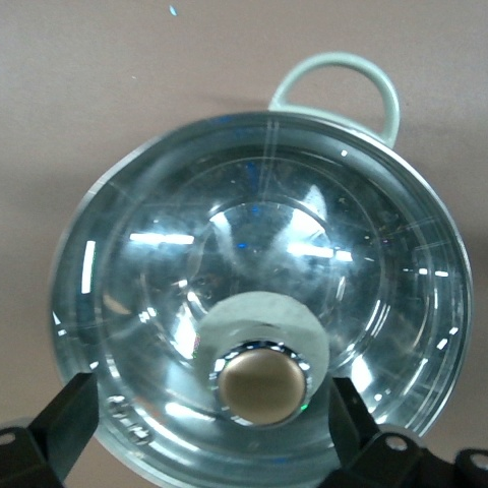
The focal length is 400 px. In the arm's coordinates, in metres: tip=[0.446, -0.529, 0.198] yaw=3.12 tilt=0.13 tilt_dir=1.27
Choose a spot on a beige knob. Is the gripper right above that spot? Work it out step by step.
Beige knob: pixel (261, 383)
Spot straight below the gripper: (214, 393)
Error right in the image ≈ 0.020 m
Error up in the image ≈ 0.005 m
Image right, in the arm's axes = (cos(yaw), sin(yaw)) = (cos(3.12), sin(3.12)) = (-1.000, 0.022)
Image up, in the arm's axes = (-sin(yaw), cos(yaw)) = (-0.022, -1.000)
Move = error right × image right + error up × image up = 0.020 × (-1.000, 0.022) + 0.005 × (-0.022, -1.000) = (-0.020, -0.005) m
Goal = tip + move = (0.446, -0.529) + (-0.020, -0.005) = (0.426, -0.534) m
Length of the move = √((-0.020)² + (-0.005)²) = 0.021 m
Lined up (within 0.02 m)? 0.021 ≥ 0.02, so no
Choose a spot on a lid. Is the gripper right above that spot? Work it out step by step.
Lid: pixel (289, 216)
Spot straight below the gripper: (214, 393)
Error right in the image ≈ 0.044 m
Error up in the image ≈ 0.056 m
Image right, in the arm's axes = (cos(yaw), sin(yaw)) = (cos(3.12), sin(3.12)) = (-1.000, 0.022)
Image up, in the arm's axes = (-sin(yaw), cos(yaw)) = (-0.022, -1.000)
Move = error right × image right + error up × image up = 0.044 × (-1.000, 0.022) + 0.056 × (-0.022, -1.000) = (-0.045, -0.055) m
Goal = tip + move = (0.446, -0.529) + (-0.045, -0.055) = (0.401, -0.584) m
Length of the move = √((-0.045)² + (-0.055)²) = 0.071 m
Lined up (within 0.02 m)? 0.071 ≥ 0.02, so no
